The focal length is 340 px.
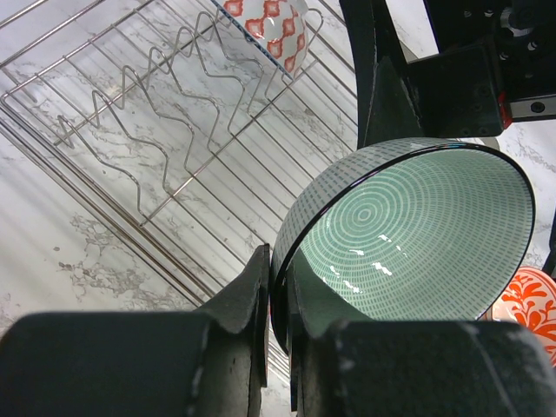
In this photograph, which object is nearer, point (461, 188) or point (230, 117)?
point (461, 188)

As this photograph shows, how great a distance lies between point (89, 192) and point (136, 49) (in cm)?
16.7

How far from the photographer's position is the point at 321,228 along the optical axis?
15.9 cm

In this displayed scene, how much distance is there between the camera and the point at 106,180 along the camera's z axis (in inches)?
13.38

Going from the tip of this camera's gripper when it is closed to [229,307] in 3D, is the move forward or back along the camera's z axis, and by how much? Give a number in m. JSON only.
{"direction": "back", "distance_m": 0.069}

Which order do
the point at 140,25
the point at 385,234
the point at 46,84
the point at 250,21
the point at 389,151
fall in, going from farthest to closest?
the point at 140,25, the point at 46,84, the point at 250,21, the point at 385,234, the point at 389,151

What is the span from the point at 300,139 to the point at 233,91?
0.10 metres

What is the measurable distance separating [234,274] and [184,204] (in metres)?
0.09

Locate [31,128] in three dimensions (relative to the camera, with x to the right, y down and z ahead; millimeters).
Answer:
(-246, -80, 330)

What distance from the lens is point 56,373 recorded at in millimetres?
31

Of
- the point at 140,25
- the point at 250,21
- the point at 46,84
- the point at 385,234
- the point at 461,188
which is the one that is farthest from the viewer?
the point at 140,25

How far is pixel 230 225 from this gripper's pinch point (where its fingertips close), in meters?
0.22

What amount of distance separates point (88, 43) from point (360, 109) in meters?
0.33

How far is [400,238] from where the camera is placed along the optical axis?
0.563 feet

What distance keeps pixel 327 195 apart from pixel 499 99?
4.81 inches

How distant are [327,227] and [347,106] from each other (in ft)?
1.02

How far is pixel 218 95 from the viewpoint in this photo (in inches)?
15.29

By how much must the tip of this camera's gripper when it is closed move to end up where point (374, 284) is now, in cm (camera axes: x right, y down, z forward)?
(4.9, 2.0, 2.4)

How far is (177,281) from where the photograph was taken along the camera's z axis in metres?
0.34

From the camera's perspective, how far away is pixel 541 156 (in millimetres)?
510

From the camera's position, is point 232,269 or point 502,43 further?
point 232,269

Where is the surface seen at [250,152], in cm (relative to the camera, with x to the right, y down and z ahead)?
(-3.7, -6.5, 38.6)

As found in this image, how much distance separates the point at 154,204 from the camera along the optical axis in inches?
13.70

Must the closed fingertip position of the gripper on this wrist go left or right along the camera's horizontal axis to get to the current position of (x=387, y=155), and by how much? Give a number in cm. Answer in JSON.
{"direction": "right", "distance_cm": 3.7}

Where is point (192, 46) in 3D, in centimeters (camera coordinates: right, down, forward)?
(-10.4, -18.8, 38.9)

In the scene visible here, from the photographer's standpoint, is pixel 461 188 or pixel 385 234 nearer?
pixel 461 188

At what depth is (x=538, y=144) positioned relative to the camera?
514 millimetres
